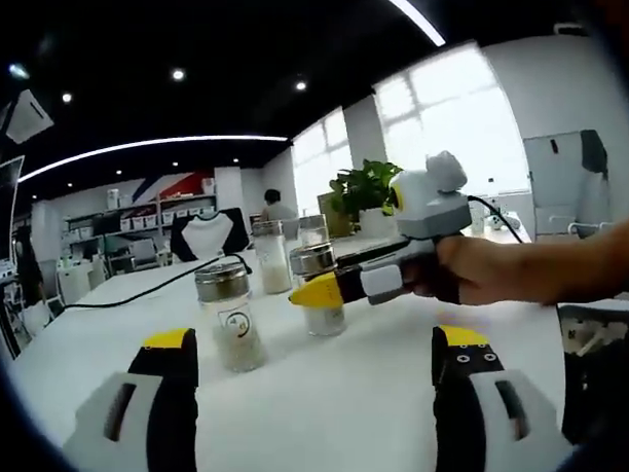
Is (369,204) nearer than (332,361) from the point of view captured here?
No

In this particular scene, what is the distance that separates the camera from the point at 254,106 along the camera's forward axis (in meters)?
3.209

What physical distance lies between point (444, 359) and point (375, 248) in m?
0.165

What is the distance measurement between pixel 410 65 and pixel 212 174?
492.4cm

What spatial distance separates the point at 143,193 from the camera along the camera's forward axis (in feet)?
12.794

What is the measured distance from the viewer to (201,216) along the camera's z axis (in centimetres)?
115.4

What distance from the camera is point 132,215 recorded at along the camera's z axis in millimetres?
3617

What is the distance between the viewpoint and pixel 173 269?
735 millimetres

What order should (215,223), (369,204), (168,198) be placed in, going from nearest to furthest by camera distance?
(369,204)
(215,223)
(168,198)

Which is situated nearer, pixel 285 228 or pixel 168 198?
pixel 285 228

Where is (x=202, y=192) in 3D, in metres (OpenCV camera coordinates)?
(-2.692, -1.040, 4.657)

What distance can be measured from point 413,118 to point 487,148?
3.278 feet

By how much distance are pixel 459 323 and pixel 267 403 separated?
0.606ft

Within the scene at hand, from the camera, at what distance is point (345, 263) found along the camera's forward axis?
0.777 ft

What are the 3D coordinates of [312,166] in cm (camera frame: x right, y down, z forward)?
(-3.0, -132.5, 395.6)

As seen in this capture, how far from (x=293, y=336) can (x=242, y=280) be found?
3.70 inches

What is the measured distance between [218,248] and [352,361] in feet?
3.607

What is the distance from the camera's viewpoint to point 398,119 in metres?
2.352

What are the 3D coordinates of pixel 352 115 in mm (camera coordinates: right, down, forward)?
(569, -1834, 2903)

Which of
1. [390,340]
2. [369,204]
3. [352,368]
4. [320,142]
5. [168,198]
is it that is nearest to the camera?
[352,368]

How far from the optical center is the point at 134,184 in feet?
12.360

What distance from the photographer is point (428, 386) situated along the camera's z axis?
103 millimetres

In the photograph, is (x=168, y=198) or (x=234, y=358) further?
(x=168, y=198)
